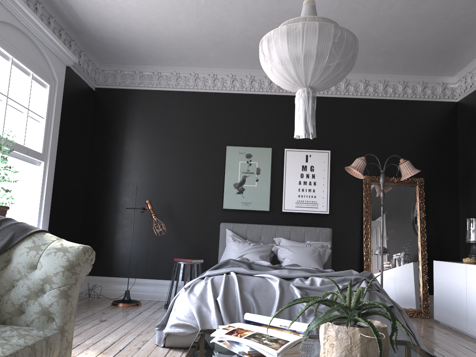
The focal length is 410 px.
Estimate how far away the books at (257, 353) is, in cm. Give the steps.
Edge pixels: (222, 346), (304, 353)
True size ≈ 35.1 cm
Apparent size = sqrt((304 - 222)^2 + (353 - 346)^2) = 82 px
Distance = focal length * true size / apparent size = 410 * 35.1 / 82 = 175.5 cm
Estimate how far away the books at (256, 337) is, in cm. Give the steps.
Edge pixels: (218, 329), (292, 346)
True size ≈ 33.2 cm
Apparent size = sqrt((292 - 218)^2 + (346 - 329)^2) = 76 px
Distance = focal length * true size / apparent size = 410 * 33.2 / 76 = 179.1 cm
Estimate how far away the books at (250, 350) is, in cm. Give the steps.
Edge pixels: (221, 344), (299, 353)
True size ≈ 33.6 cm
Apparent size = sqrt((299 - 221)^2 + (353 - 344)^2) = 79 px
Distance = focal length * true size / apparent size = 410 * 33.6 / 79 = 174.4 cm
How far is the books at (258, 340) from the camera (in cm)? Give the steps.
Edge pixels: (217, 330), (286, 346)
True size ≈ 30.4 cm
Apparent size = sqrt((286 - 217)^2 + (346 - 330)^2) = 71 px
Distance = focal length * true size / apparent size = 410 * 30.4 / 71 = 175.5 cm
